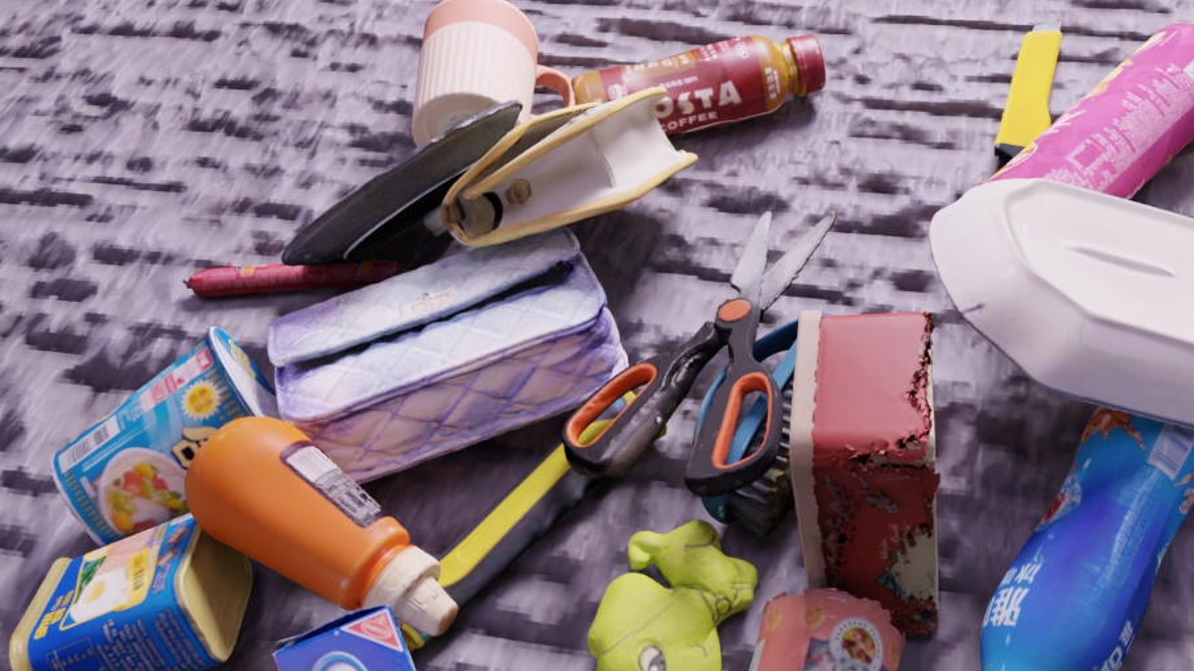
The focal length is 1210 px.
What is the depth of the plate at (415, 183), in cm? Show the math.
Opposite edges: (285, 264), (522, 107)
Physical span across the view: about 17.8 cm
Span in the image = sqrt((522 - 285)^2 + (264 - 107)^2) = 284 px
Depth = focal length * physical span / span in the image = 1210 * 17.8 / 284 = 75.8 cm
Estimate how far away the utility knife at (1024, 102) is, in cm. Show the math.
Opposite edges: (1041, 25), (1005, 162)
Physical span across the view: about 9.9 cm
Span in the image = sqrt((1041 - 1005)^2 + (162 - 25)^2) = 142 px
Depth = focal length * physical span / span in the image = 1210 * 9.9 / 142 = 84.4 cm
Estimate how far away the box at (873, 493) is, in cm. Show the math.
Opposite edges: (914, 312), (908, 635)
Physical span across the view: about 15.0 cm
Span in the image = sqrt((914 - 908)^2 + (635 - 312)^2) = 323 px
Depth = focal length * physical span / span in the image = 1210 * 15.0 / 323 = 56.2 cm
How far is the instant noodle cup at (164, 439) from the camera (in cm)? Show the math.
Opposite edges: (76, 517), (260, 370)
Physical span across the view: about 13.0 cm
Span in the image = sqrt((260 - 76)^2 + (517 - 370)^2) = 236 px
Depth = focal length * physical span / span in the image = 1210 * 13.0 / 236 = 66.7 cm
